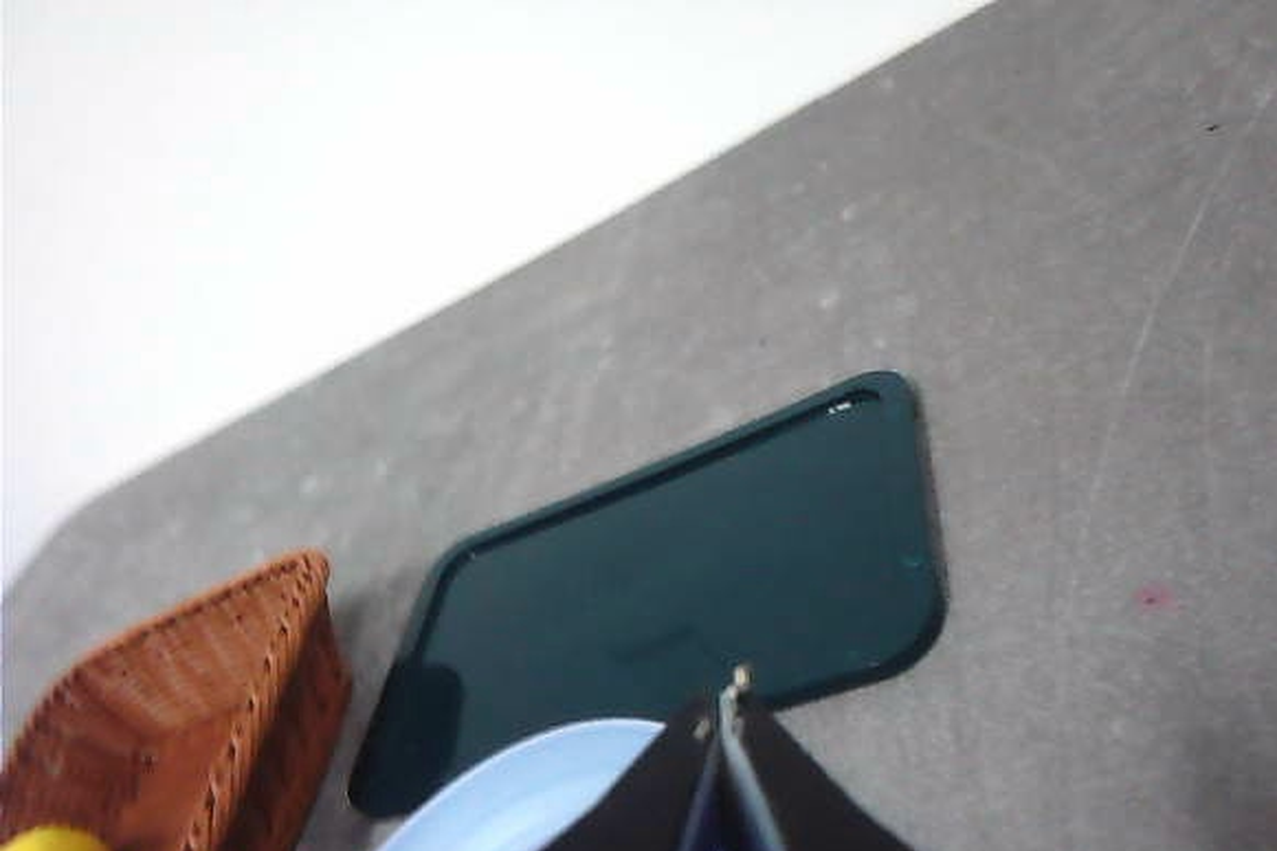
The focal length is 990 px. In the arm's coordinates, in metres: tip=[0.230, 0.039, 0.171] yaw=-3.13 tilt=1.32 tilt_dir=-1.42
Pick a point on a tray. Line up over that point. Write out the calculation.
Tray: at (684, 572)
Spot straight below the gripper: below the picture
Error right in the picture ≈ -0.092 m
Error up in the picture ≈ 0.232 m
Picture right, in the arm's axes = (cos(yaw), sin(yaw)) = (cos(-3.13), sin(-3.13)) = (-1.000, -0.012)
Picture up, in the arm's axes = (-sin(yaw), cos(yaw)) = (0.012, -1.000)
Move = error right · picture right + error up · picture up = -0.092 · (-1.000, -0.012) + 0.232 · (0.012, -1.000) = (0.095, -0.231) m
Target = tip + move = (0.230, 0.039) + (0.095, -0.231) = (0.325, -0.192) m
Distance to move = √(0.095² + (-0.231)²) = 0.250 m
Lined up before the move (within 0.02 m)? 0.250 ≥ 0.02, so no
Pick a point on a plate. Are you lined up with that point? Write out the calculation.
Plate: at (517, 825)
Spot straight below the gripper: below the picture
Error right in the picture ≈ -0.159 m
Error up in the picture ≈ 0.134 m
Picture right, in the arm's axes = (cos(yaw), sin(yaw)) = (cos(-3.13), sin(-3.13)) = (-1.000, -0.012)
Picture up, in the arm's axes = (-sin(yaw), cos(yaw)) = (0.012, -1.000)
Move = error right · picture right + error up · picture up = -0.159 · (-1.000, -0.012) + 0.134 · (0.012, -1.000) = (0.161, -0.132) m
Target = tip + move = (0.230, 0.039) + (0.161, -0.132) = (0.391, -0.093) m
Distance to move = √(0.161² + (-0.132)²) = 0.208 m
Lined up (within 0.02 m)? 0.208 ≥ 0.02, so no
